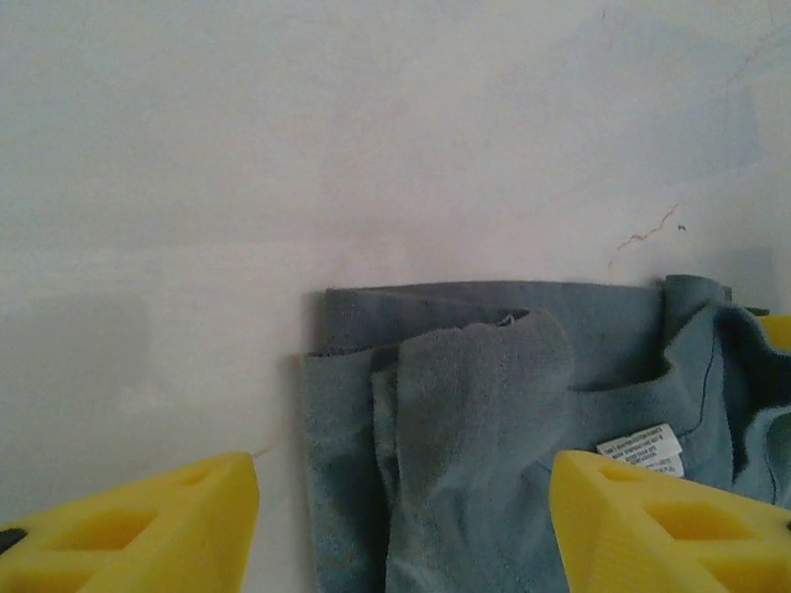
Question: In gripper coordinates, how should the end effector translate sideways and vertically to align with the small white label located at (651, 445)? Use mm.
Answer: Shift 90 mm right and 52 mm down.

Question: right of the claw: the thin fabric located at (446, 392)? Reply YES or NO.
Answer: YES

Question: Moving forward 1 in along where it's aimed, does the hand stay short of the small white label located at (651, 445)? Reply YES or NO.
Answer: YES

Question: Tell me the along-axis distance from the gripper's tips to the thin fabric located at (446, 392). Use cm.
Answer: About 3.4 cm, forward only.

